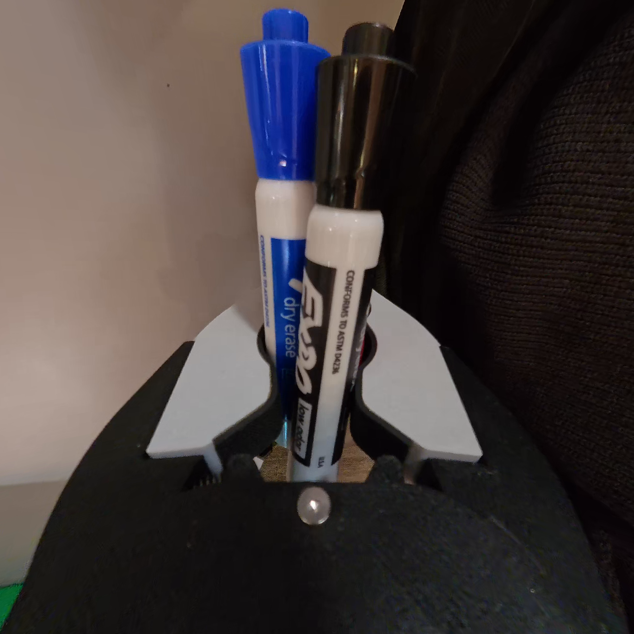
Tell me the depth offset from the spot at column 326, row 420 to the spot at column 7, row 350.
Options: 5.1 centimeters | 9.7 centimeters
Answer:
5.1 centimeters
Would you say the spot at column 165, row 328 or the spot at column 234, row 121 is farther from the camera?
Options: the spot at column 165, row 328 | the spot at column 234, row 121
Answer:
the spot at column 165, row 328
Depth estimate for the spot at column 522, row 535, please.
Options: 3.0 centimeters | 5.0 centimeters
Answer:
5.0 centimeters
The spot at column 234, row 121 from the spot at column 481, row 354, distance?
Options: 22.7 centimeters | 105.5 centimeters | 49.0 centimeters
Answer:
22.7 centimeters
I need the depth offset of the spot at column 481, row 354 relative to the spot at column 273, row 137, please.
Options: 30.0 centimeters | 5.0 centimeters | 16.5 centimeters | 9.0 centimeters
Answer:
16.5 centimeters
